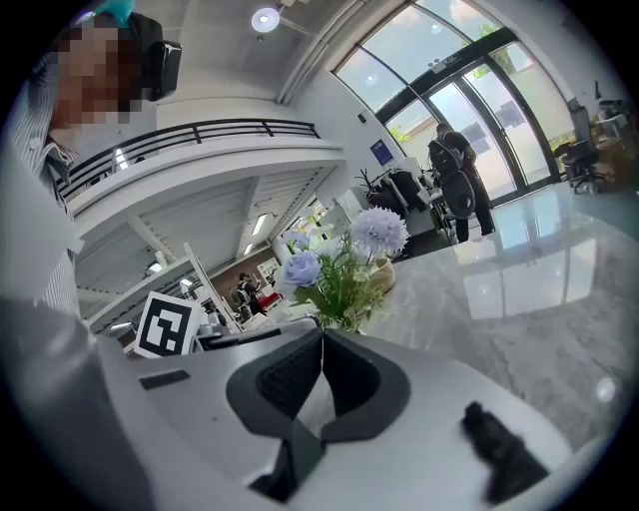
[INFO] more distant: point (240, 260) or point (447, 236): point (240, 260)
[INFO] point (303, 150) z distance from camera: 2.38 meters
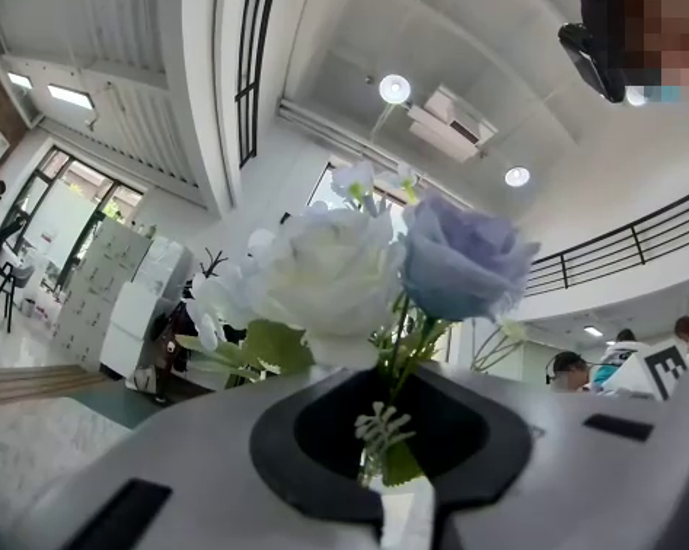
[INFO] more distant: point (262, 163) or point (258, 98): point (262, 163)
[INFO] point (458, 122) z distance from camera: 2.72 meters
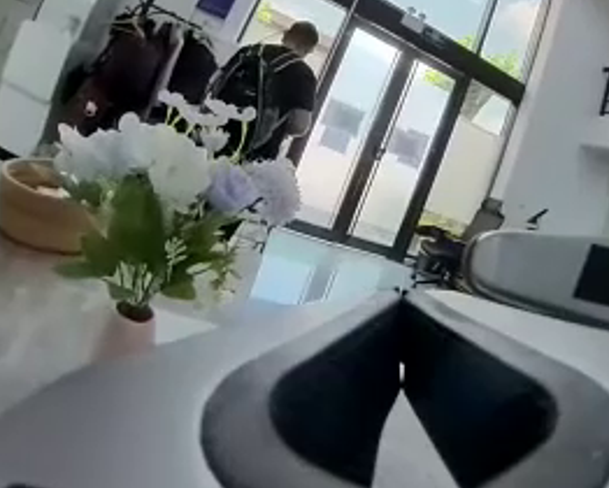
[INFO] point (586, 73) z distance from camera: 3.49 meters
